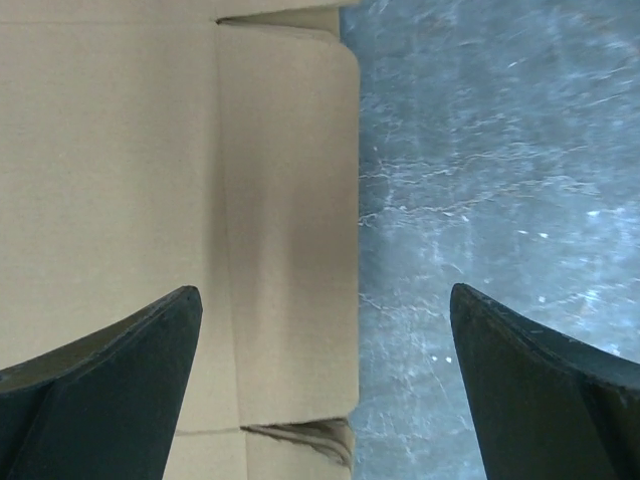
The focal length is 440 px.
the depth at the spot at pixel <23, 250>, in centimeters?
18.8 centimeters
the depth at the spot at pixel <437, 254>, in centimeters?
20.9 centimeters
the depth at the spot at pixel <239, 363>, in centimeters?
20.1 centimeters
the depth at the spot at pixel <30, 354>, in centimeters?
19.8 centimeters
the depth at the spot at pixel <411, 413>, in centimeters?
22.4 centimeters
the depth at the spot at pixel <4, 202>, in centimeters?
18.4 centimeters
